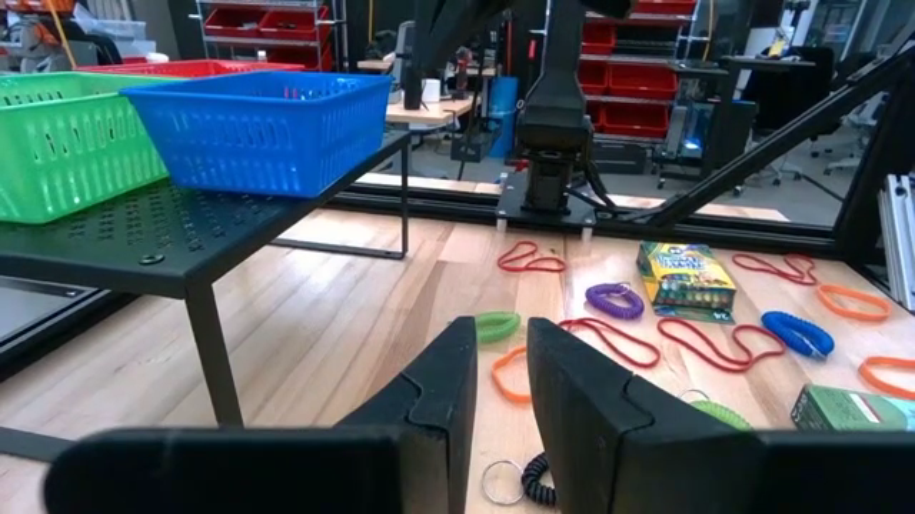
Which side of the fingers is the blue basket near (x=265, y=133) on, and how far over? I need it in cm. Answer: To be in line with the blue basket near (x=265, y=133), the fingertips should slide 11 cm to the left.
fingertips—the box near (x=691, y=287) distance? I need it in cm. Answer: Right now, the box near (x=691, y=287) is 38 cm from the gripper tips.
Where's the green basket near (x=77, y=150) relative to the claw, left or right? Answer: In the photo, the green basket near (x=77, y=150) is found to the left of the gripper.
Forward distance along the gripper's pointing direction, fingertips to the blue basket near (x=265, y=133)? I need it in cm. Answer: The approach depth from the fingertips to the blue basket near (x=265, y=133) is about 15 cm.
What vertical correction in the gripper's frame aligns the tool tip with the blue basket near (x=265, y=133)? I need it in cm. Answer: The up/down offset of the blue basket near (x=265, y=133) from the tool axis, in the gripper's own frame, is 4 cm up.
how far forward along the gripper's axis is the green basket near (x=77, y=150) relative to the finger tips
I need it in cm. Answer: The approach-axis offset between the TCP and the green basket near (x=77, y=150) is 15 cm.
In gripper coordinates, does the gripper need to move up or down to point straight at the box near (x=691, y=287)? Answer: For pointing at the box near (x=691, y=287), the required vertical shift in the tool frame is down.
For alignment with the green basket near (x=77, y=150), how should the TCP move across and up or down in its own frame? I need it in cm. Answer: The in-plane displacement from the gripper axis to the green basket near (x=77, y=150) amounts to 21 cm to the left and 3 cm up.
